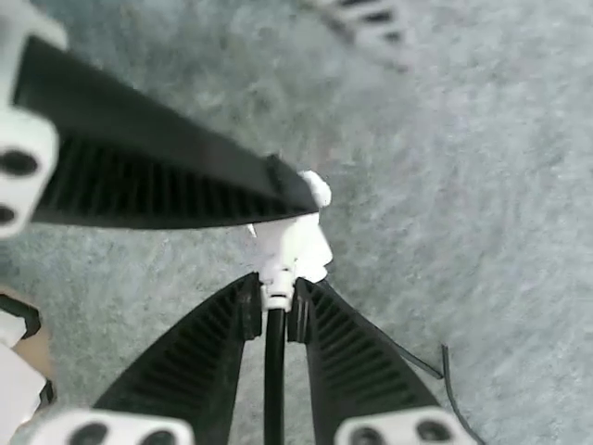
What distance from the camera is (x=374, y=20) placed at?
19.4cm

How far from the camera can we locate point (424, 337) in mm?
274

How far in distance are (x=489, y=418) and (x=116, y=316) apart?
0.272 m

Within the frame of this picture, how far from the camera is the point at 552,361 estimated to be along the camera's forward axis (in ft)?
0.969

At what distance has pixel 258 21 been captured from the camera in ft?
0.621

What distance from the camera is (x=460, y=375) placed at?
291 mm

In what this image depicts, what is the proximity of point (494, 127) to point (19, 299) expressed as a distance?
10.92 inches

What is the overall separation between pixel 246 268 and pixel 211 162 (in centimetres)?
15.8

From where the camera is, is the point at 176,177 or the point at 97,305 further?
the point at 97,305

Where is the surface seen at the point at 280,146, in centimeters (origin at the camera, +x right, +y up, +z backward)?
(-1.3, 3.9, -21.3)

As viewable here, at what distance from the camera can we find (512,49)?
0.205 metres

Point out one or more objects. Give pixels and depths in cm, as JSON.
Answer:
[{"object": "white plug", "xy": [289, 243], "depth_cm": 12.0}]

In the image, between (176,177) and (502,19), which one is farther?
(502,19)

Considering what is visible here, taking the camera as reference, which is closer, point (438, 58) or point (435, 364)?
point (438, 58)

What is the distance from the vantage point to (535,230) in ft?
0.819

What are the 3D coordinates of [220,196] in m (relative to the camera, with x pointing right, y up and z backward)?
(-0.018, 0.006, -0.090)

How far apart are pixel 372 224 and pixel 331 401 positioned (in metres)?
0.163

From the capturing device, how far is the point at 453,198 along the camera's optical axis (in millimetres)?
235
